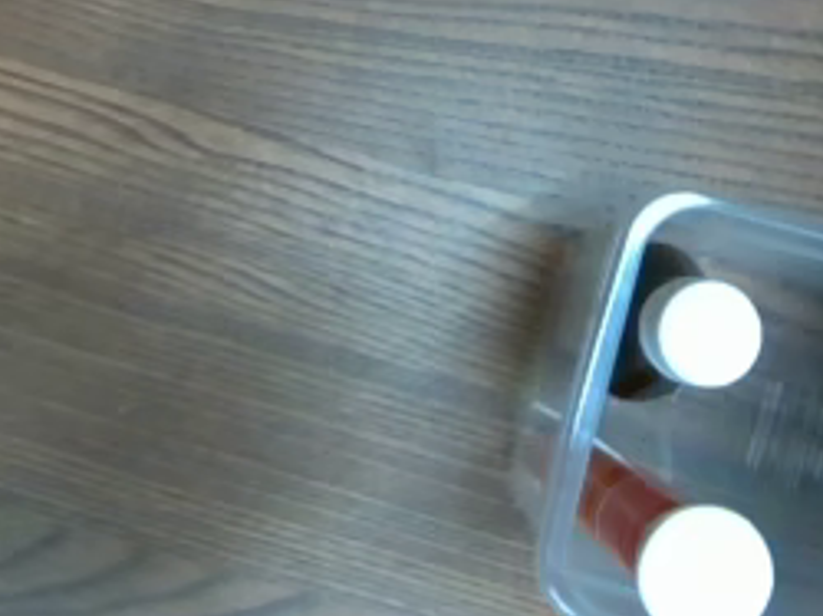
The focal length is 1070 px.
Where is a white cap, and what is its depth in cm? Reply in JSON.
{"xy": [706, 568], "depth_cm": 26.5}
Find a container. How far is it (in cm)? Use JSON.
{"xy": [795, 446], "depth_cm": 41.2}
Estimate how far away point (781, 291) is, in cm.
41.5
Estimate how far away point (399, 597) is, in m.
0.400
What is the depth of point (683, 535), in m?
0.266
